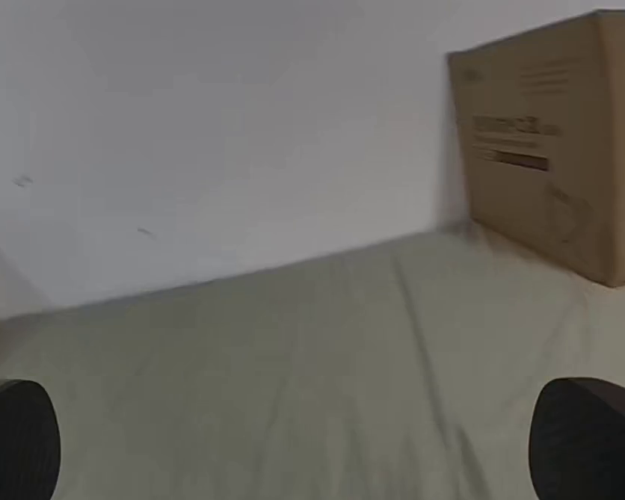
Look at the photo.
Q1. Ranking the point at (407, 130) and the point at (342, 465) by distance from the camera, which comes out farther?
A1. point at (407, 130)

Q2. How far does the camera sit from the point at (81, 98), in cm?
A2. 96.2

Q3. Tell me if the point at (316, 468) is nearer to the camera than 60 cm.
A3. yes

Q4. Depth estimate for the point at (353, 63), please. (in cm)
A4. 105.2

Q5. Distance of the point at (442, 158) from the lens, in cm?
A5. 117.6

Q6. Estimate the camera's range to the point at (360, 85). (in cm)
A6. 107.4

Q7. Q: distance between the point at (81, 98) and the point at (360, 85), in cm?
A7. 75.5

